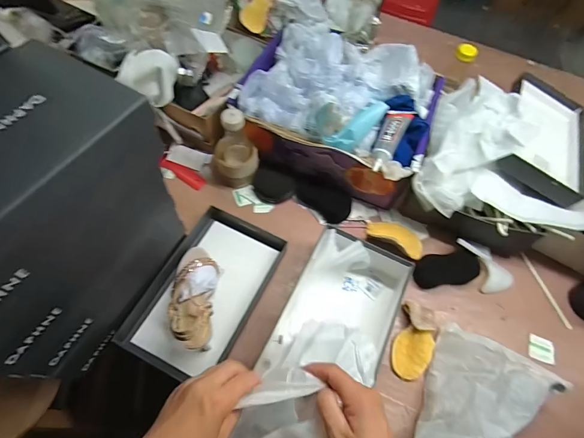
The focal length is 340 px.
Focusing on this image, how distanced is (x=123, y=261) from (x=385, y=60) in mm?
698

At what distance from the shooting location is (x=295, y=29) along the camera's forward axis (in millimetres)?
758

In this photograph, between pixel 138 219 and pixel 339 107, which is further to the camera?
pixel 339 107

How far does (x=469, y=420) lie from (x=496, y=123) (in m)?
0.500

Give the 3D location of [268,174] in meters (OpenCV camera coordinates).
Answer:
(-0.051, -0.099, 0.755)

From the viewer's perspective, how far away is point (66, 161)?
0.333 meters

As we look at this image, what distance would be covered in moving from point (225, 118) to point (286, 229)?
253mm

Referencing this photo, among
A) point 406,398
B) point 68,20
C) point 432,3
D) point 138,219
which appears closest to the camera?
point 138,219

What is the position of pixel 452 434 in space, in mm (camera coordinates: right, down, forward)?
(233, 312, 492)

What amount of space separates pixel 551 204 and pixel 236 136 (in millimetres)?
620

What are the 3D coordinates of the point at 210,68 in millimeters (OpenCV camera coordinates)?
(-208, -383, 862)

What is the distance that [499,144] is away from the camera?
24.34 inches

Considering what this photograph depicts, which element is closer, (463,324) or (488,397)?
(488,397)

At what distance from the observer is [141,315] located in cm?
61.4

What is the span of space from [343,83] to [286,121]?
0.507 feet

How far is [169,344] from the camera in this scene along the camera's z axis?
23.64 inches

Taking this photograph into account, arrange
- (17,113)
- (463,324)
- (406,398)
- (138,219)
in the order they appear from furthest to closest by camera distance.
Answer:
1. (463,324)
2. (406,398)
3. (138,219)
4. (17,113)

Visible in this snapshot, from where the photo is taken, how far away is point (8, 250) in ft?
1.052

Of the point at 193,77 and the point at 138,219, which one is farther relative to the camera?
the point at 193,77

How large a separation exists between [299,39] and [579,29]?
2.325m

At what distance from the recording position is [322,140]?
66.3 centimetres

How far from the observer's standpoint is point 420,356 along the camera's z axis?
59.5cm

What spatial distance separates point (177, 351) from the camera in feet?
1.948
